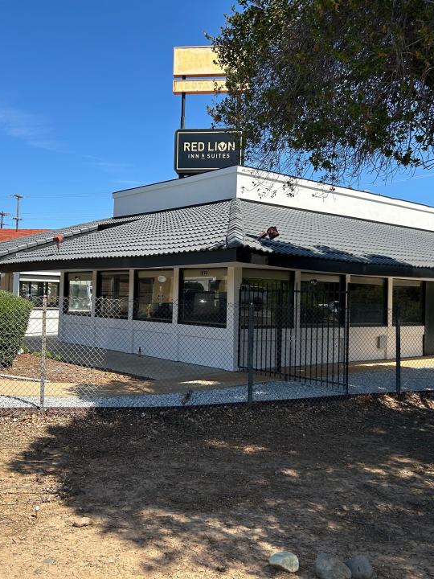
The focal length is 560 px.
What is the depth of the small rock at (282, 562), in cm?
360.0
